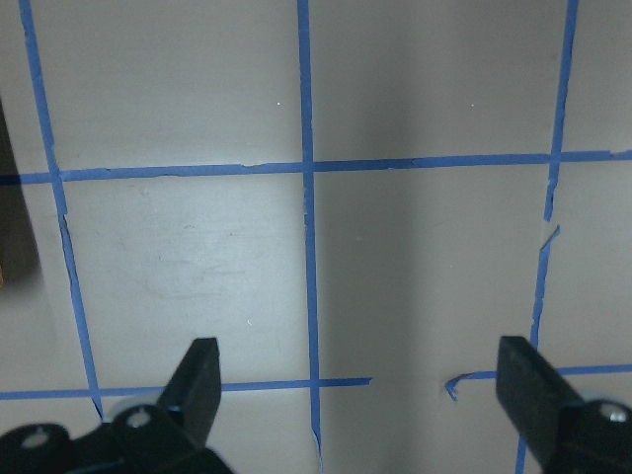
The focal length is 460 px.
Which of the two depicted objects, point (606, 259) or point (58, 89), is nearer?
point (58, 89)

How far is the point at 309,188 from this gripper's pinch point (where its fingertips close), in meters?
0.304

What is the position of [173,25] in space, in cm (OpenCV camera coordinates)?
(-13.3, -18.5, 40.6)

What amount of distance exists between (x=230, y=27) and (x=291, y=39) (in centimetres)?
5.5

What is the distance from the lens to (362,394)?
20.31 inches

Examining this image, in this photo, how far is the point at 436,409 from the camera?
52.4 centimetres

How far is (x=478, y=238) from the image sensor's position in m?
0.469

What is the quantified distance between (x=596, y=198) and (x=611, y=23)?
0.162 m

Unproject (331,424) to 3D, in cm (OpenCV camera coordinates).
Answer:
(0.8, 21.5, 52.5)

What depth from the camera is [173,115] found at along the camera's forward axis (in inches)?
16.84

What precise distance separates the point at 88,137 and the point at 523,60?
409mm

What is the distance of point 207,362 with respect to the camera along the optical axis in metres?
0.130

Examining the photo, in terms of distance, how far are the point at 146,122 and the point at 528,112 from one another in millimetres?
358

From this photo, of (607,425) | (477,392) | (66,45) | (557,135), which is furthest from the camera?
(477,392)

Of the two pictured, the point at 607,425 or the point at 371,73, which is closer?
the point at 607,425

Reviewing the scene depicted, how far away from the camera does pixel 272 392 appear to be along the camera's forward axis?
0.512 metres

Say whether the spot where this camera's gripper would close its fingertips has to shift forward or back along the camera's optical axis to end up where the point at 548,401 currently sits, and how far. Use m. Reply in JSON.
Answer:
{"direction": "back", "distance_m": 0.049}

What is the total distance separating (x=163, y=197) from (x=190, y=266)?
0.073 metres

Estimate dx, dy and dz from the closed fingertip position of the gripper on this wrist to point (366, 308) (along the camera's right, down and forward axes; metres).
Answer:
(0.034, 0.039, 0.328)

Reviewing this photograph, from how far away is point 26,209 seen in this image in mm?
448

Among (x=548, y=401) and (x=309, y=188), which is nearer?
(x=548, y=401)

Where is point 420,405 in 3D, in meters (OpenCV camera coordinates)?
(0.108, 0.192, 0.522)

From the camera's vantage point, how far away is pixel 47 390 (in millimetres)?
504

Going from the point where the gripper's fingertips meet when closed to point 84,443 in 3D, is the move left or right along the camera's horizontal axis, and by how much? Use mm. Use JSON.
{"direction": "left", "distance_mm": 63}

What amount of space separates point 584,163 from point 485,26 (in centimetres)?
16.5

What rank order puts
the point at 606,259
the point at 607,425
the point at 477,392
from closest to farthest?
the point at 607,425, the point at 606,259, the point at 477,392

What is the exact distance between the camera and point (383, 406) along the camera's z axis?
0.521 m
